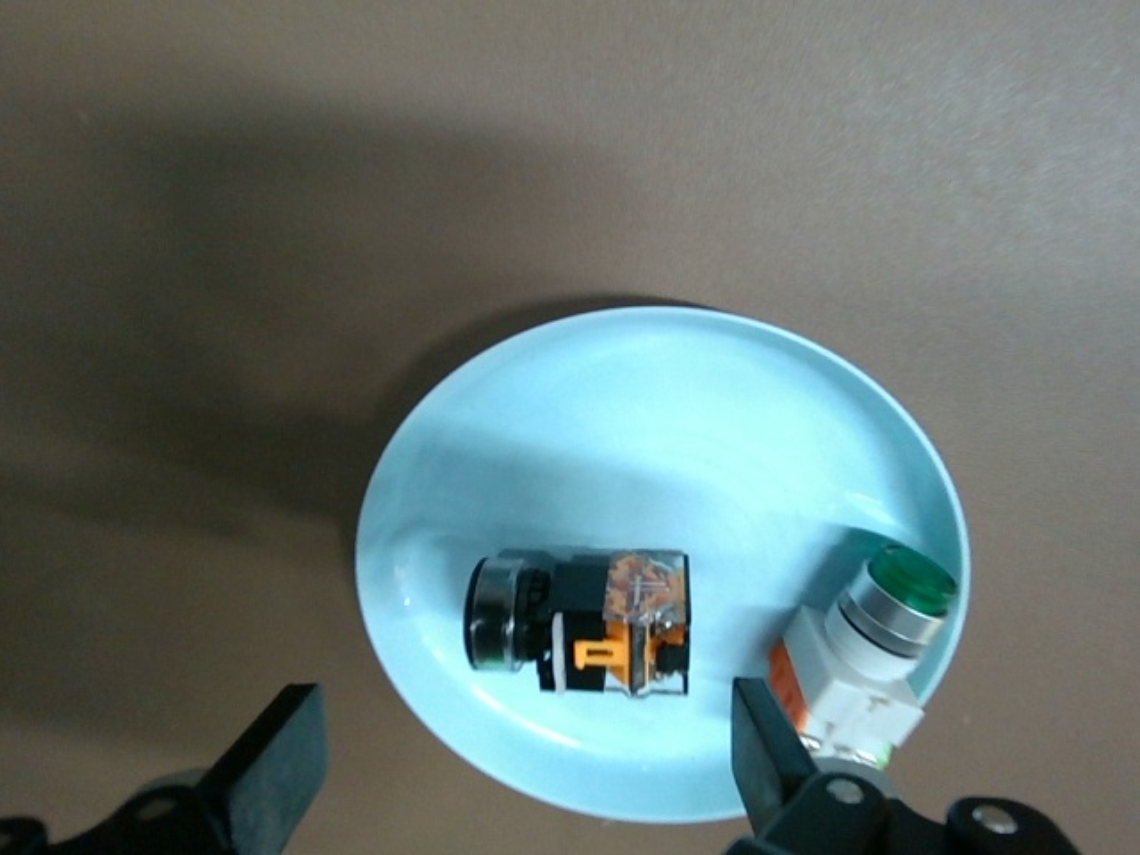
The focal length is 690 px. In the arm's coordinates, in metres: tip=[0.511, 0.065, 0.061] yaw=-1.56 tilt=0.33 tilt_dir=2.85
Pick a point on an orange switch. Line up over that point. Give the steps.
Orange switch: pixel (583, 620)
Spot straight below the gripper: (555, 589)
Gap right in the image ≈ 0.009 m
Gap up in the image ≈ -0.005 m
Image right, in the arm's axes = (cos(yaw), sin(yaw)) = (cos(-1.56), sin(-1.56)) = (0.011, -1.000)
Image up, in the arm's axes = (-sin(yaw), cos(yaw)) = (1.000, 0.011)
Move = gap right · image right + gap up · image up = 0.009 · (0.011, -1.000) + (-0.005) · (1.000, 0.011) = (-0.005, -0.009) m
New position = tip + move = (0.511, 0.065) + (-0.005, -0.009) = (0.506, 0.056) m
Distance to move = √((-0.005)² + (-0.009)²) = 0.010 m
Lined up before the move (within 0.02 m)? 0.010 < 0.02, so yes
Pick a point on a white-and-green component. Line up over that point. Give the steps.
White-and-green component: pixel (871, 640)
Spot straight below the gripper: (555, 589)
Gap right in the image ≈ 0.092 m
Gap up in the image ≈ -0.012 m
Image right, in the arm's axes = (cos(yaw), sin(yaw)) = (cos(-1.56), sin(-1.56)) = (0.011, -1.000)
Image up, in the arm's axes = (-sin(yaw), cos(yaw)) = (1.000, 0.011)
Move = gap right · image right + gap up · image up = 0.092 · (0.011, -1.000) + (-0.012) · (1.000, 0.011) = (-0.011, -0.092) m
New position = tip + move = (0.511, 0.065) + (-0.011, -0.092) = (0.500, -0.027) m
Distance to move = √((-0.011)² + (-0.092)²) = 0.093 m
Lined up before the move (within 0.02 m)? 0.093 ≥ 0.02, so no
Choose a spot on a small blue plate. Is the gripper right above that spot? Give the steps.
Small blue plate: pixel (659, 412)
Spot straight below the gripper: (555, 589)
Gap right in the image ≈ 0.030 m
Gap up in the image ≈ 0.047 m
Image right, in the arm's axes = (cos(yaw), sin(yaw)) = (cos(-1.56), sin(-1.56)) = (0.011, -1.000)
Image up, in the arm's axes = (-sin(yaw), cos(yaw)) = (1.000, 0.011)
Move = gap right · image right + gap up · image up = 0.030 · (0.011, -1.000) + 0.047 · (1.000, 0.011) = (0.047, -0.029) m
New position = tip + move = (0.511, 0.065) + (0.047, -0.029) = (0.558, 0.036) m
Distance to move = √(0.047² + (-0.029)²) = 0.055 m
Lined up (within 0.02 m)? 0.055 ≥ 0.02, so no
